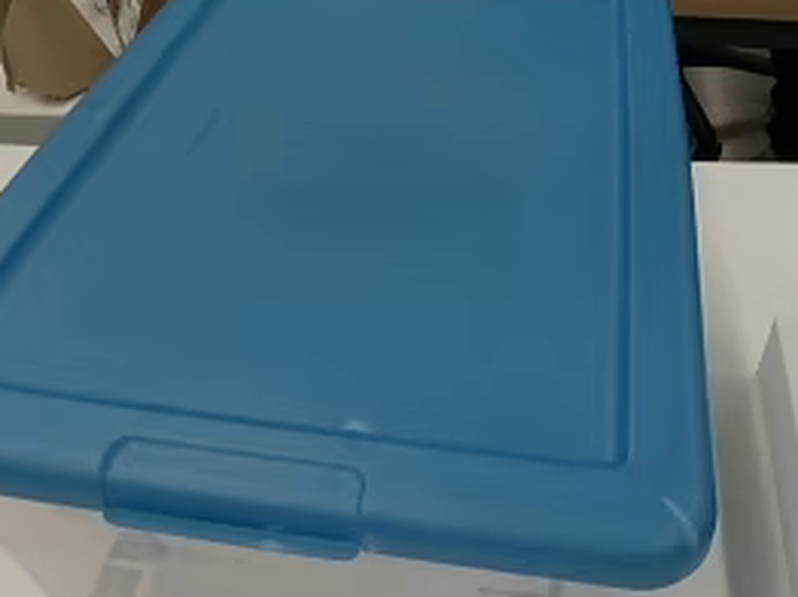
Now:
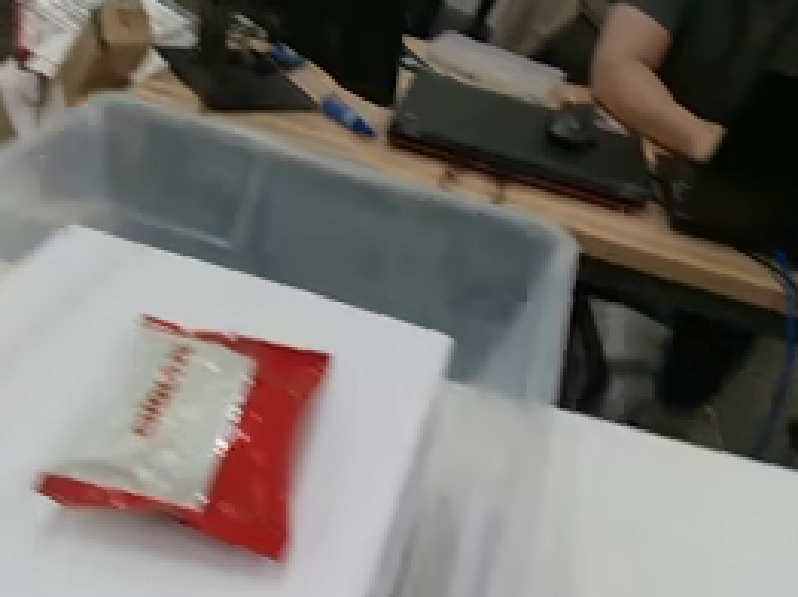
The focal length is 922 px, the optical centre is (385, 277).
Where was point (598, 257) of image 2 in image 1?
[684, 15]
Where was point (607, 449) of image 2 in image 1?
[724, 184]
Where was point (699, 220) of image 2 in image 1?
out of view
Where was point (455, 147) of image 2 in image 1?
out of view
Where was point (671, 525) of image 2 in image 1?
[796, 235]
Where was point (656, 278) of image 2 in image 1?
[743, 21]
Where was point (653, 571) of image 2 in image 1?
[785, 275]
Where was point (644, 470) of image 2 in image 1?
[762, 194]
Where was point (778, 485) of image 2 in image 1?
out of view
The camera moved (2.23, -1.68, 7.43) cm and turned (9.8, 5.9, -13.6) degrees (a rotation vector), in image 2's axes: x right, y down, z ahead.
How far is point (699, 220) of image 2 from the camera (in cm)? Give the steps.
Match in image 1: out of view, so can't triangulate
Depth by eye: about 111.6 cm
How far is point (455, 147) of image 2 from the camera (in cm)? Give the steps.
Match in image 1: out of view, so can't triangulate
Depth by eye: about 113.8 cm
